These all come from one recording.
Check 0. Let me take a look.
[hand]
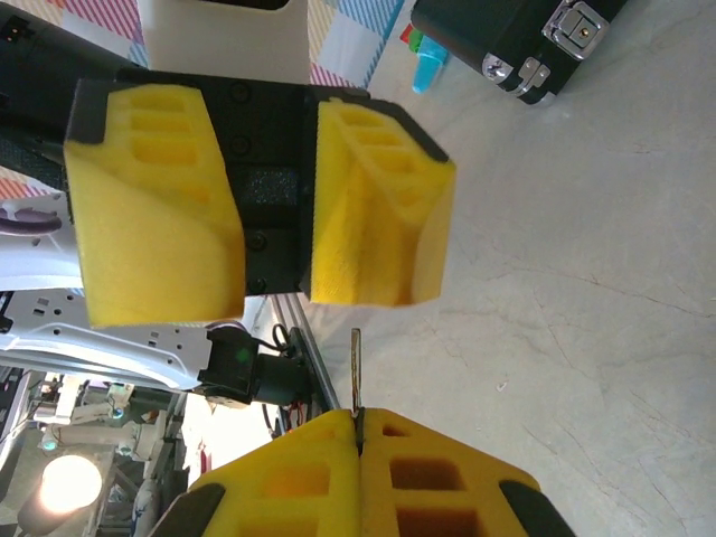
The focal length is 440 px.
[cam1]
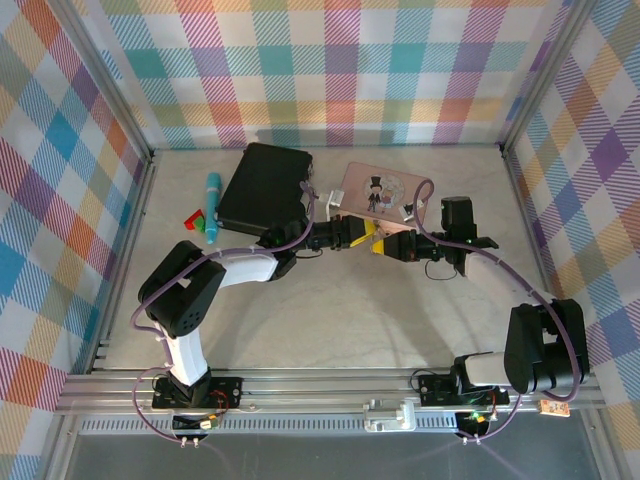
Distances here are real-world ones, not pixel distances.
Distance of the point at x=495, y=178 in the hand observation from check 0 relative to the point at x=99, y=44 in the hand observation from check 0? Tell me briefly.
roughly 0.605 meters
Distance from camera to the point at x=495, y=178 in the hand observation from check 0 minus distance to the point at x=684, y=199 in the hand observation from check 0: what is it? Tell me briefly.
Roughly 0.138 meters.
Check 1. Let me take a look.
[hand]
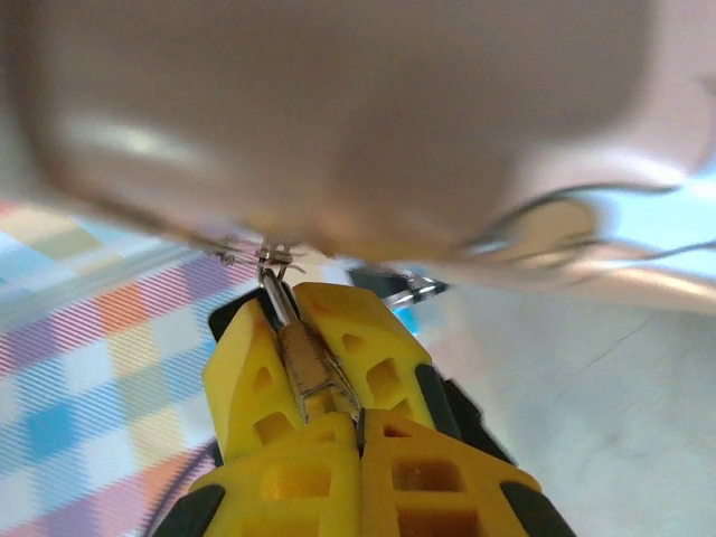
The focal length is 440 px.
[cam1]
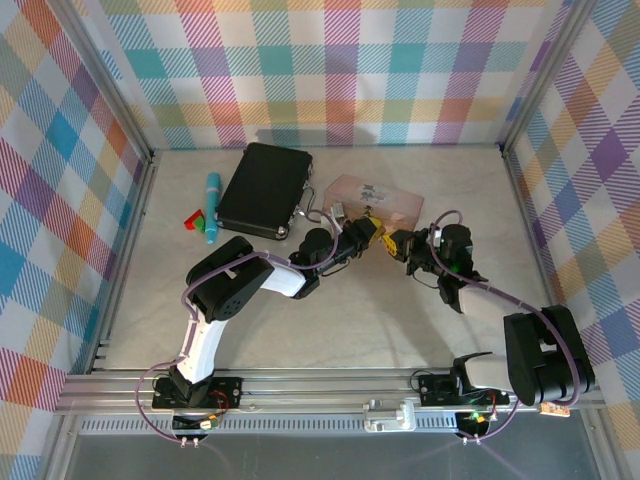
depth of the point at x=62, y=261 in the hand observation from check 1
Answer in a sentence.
The point at x=62, y=261 in the hand observation from check 1 sits about 0.805 meters away.
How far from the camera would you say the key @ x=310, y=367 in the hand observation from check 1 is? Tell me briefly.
0.096 meters or so.
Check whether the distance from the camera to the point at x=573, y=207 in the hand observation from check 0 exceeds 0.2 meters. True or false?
True
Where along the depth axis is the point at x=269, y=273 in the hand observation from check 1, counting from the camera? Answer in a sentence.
The point at x=269, y=273 in the hand observation from check 1 sits about 0.142 meters away.
